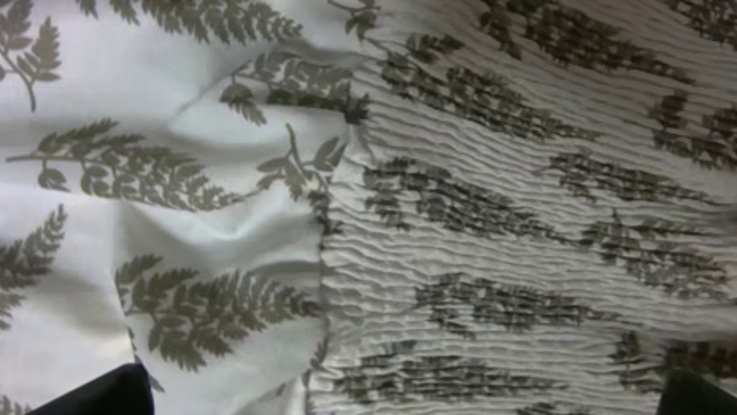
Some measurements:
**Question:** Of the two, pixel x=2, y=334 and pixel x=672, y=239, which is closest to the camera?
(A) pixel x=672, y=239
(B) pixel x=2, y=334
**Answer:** (A)

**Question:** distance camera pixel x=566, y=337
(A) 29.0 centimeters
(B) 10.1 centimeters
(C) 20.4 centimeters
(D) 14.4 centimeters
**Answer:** (C)

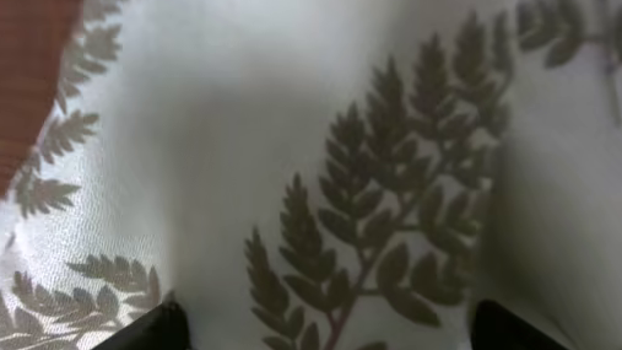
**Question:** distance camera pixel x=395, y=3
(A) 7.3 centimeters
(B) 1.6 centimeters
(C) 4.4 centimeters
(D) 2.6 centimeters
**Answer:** (A)

